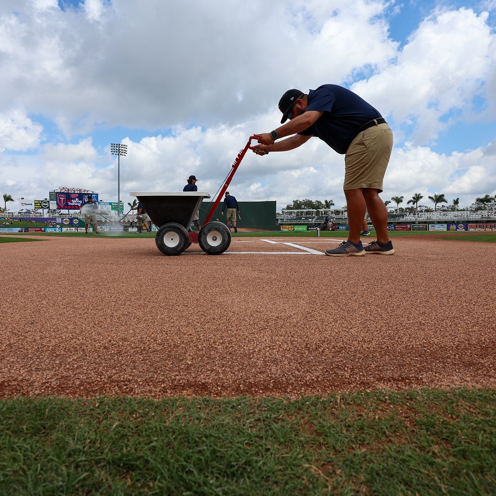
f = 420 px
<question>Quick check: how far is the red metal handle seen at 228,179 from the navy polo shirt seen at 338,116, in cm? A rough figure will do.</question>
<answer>116 centimetres</answer>
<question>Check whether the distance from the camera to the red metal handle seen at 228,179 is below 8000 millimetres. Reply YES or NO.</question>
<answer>YES</answer>
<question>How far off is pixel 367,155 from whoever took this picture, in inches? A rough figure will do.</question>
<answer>139 inches</answer>
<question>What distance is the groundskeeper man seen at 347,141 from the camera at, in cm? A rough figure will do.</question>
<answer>369 centimetres</answer>
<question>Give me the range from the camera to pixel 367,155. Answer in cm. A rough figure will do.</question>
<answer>354 centimetres</answer>
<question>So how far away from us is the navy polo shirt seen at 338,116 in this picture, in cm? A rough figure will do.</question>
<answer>363 centimetres</answer>
